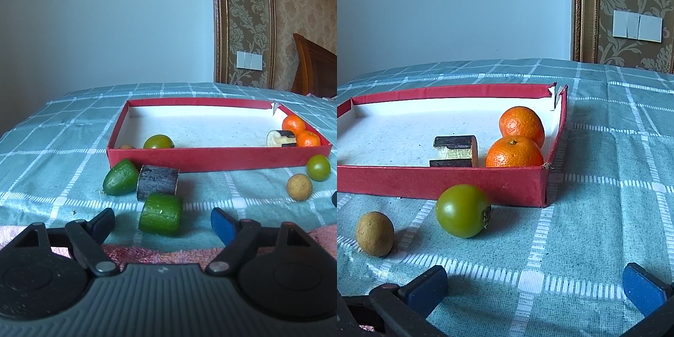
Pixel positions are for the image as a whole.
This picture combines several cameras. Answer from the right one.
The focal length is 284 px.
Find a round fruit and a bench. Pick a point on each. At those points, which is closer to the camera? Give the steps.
Round fruit: pixel (463, 211), depth ≈ 16.5 cm
Bench: pixel (671, 214), depth ≈ 19.8 cm
Comparison: 16.5 < 19.8
Answer: round fruit
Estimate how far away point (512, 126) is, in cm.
23.2
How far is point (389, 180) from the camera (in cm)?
19.9
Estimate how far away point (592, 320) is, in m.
0.14
